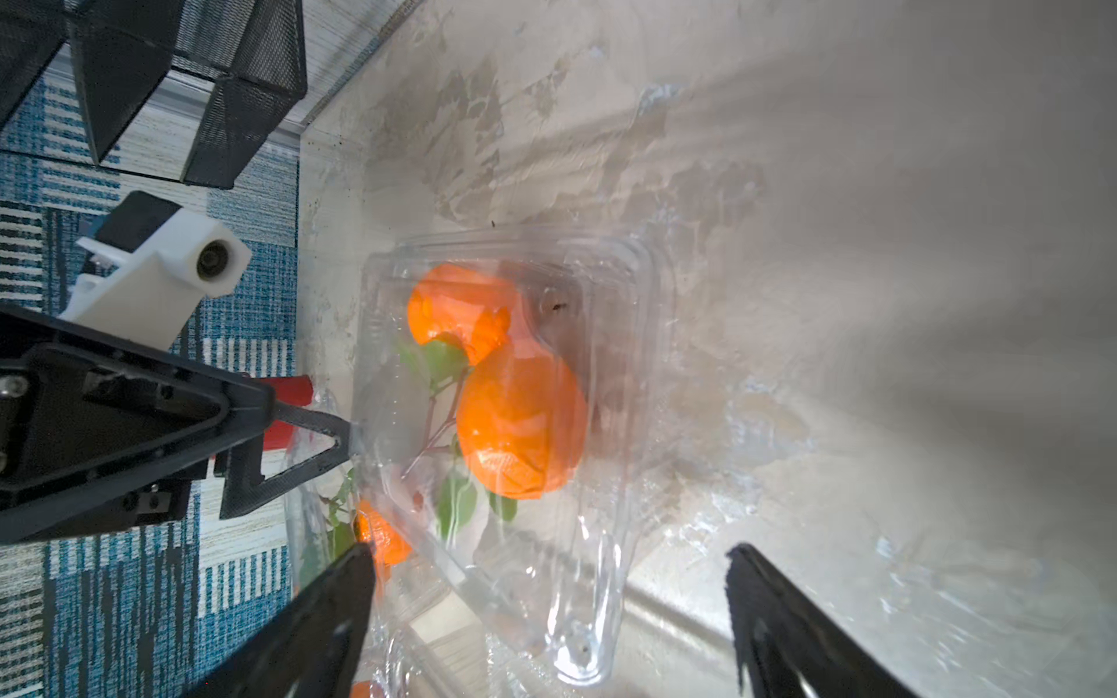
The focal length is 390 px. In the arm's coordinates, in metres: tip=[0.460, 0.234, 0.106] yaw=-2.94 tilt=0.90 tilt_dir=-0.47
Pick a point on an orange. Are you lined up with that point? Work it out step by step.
Orange: at (513, 461)
Going straight down, the gripper lands at: (706, 490)
Offset right in the image ~ -0.063 m
Offset up in the image ~ 0.008 m
Image right, in the arm's axes = (cos(yaw), sin(yaw)) = (cos(-2.94), sin(-2.94)) = (-0.980, -0.200)
Image up, in the arm's axes = (-sin(yaw), cos(yaw)) = (0.200, -0.980)
Move = offset right * image right + offset up * image up = -0.063 * (-0.980, -0.200) + 0.008 * (0.200, -0.980) = (0.063, 0.005) m
New position = tip + move = (0.460, 0.234) + (0.063, 0.005) = (0.523, 0.239) m
Length of the move = sqrt(0.063**2 + 0.005**2) = 0.063 m
Lined up (within 0.02 m)? 0.063 >= 0.02, so no
